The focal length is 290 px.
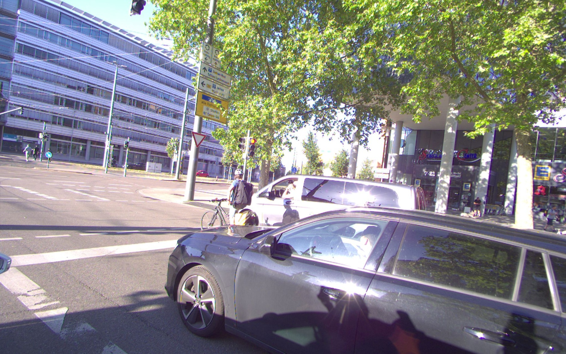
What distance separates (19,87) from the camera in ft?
152

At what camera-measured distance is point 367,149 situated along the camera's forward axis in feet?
65.3

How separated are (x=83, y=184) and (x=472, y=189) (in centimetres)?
3380

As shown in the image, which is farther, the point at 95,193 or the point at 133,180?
the point at 133,180

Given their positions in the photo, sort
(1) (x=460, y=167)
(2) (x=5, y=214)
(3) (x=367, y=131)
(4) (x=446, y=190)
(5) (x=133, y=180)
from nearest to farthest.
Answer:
1. (2) (x=5, y=214)
2. (3) (x=367, y=131)
3. (4) (x=446, y=190)
4. (5) (x=133, y=180)
5. (1) (x=460, y=167)

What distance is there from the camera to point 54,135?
168 ft

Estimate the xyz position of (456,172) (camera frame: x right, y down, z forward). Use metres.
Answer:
(18.74, -1.33, 31.61)

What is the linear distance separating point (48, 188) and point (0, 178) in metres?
3.36

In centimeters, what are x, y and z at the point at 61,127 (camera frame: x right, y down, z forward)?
(-3887, -969, 5077)

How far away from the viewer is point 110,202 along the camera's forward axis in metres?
10.8

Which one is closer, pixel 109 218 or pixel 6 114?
pixel 109 218

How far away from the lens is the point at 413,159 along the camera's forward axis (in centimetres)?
3826

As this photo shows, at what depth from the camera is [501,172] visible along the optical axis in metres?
33.1

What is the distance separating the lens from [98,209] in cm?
916

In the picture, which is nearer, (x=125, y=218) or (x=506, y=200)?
(x=125, y=218)

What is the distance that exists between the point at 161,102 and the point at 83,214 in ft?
209

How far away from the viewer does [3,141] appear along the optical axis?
4717 centimetres

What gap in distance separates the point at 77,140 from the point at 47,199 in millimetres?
54303

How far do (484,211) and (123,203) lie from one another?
29689 mm

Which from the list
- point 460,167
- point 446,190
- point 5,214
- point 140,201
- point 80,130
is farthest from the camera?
point 80,130

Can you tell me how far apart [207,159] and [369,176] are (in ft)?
146

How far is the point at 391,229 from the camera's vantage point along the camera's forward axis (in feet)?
6.75

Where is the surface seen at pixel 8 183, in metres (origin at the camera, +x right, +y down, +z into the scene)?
(-12.02, -0.07, 12.70)
